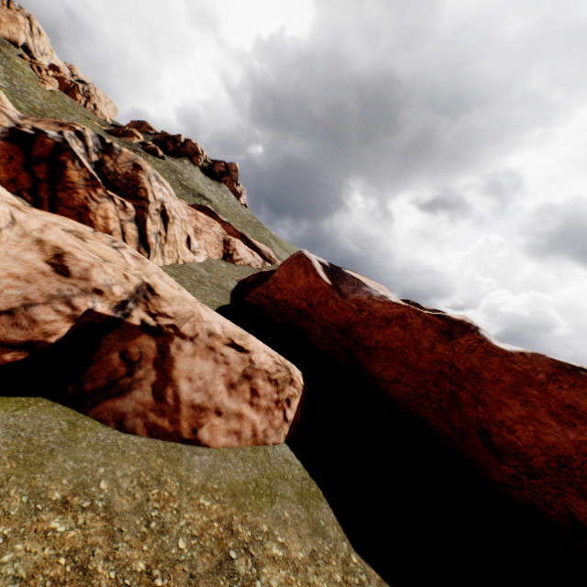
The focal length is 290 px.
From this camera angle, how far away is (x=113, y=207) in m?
17.0

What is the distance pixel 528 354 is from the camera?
13062 mm

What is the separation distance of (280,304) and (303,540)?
14.8m

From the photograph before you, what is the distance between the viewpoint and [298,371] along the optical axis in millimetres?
13031

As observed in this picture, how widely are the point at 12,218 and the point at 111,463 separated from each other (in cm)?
674

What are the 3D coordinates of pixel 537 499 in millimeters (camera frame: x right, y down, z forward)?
(11399, 9603, 13688)

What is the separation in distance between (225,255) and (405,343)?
68.2ft

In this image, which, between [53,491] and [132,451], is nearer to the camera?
[53,491]

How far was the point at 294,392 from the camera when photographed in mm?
11961

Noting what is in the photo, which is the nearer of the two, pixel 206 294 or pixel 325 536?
pixel 325 536

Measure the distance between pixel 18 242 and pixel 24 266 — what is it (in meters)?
0.99

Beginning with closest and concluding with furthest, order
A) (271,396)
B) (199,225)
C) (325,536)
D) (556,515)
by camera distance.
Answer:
1. (325,536)
2. (271,396)
3. (556,515)
4. (199,225)

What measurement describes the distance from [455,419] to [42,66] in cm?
8378

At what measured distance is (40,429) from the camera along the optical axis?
6.70 meters

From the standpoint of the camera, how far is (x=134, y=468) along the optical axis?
7219 mm

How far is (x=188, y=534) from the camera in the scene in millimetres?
6516

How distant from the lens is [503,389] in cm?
1366

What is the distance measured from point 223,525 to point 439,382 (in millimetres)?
13214

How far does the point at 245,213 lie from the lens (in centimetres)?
6738

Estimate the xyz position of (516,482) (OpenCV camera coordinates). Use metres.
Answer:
(10.68, 9.05, 14.03)

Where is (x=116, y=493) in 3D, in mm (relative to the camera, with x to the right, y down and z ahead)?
(-3923, 4430, 6488)

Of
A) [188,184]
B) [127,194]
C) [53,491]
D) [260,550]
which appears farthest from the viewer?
[188,184]

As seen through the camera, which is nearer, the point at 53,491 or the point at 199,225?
the point at 53,491
